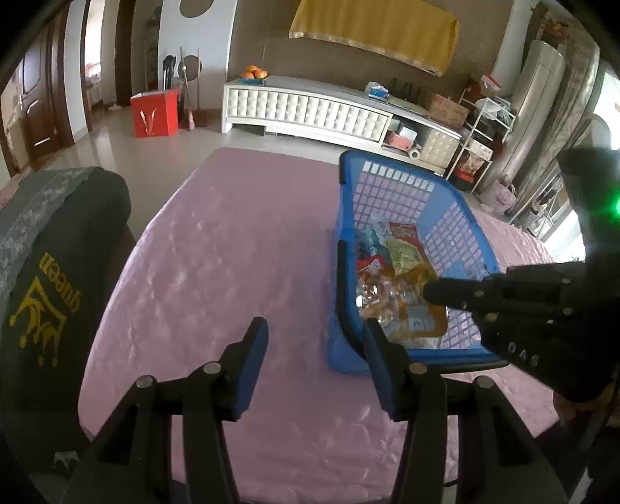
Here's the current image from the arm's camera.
depth of the spot at pixel (x=253, y=315) Answer: Roughly 9.8 inches.
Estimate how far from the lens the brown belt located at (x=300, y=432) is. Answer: This photo doesn't show any brown belt.
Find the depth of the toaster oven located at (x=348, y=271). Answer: I can't answer that: there isn't a toaster oven in the photo.
Where along the depth axis is the orange snack pouch located at (x=403, y=306), counting from the camera? Answer: Roughly 6.8 inches.
What's nearer the camera in this picture, the pink tablecloth located at (x=217, y=264) or the spot at pixel (x=357, y=221)? Answer: The pink tablecloth located at (x=217, y=264).
